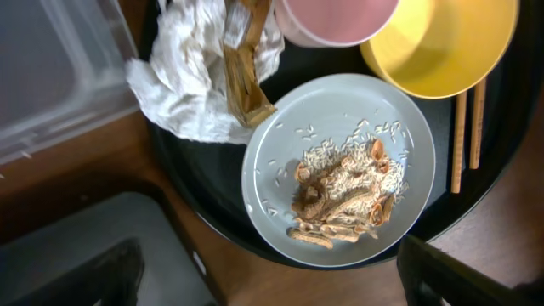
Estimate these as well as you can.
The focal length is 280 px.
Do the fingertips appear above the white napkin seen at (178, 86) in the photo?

No.

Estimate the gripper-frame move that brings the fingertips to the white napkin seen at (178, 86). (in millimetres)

70mm left, 27mm up, 137mm forward.

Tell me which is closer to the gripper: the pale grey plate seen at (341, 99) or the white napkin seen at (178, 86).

The white napkin.

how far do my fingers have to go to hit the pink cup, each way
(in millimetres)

29mm right, 69mm up, 114mm forward.

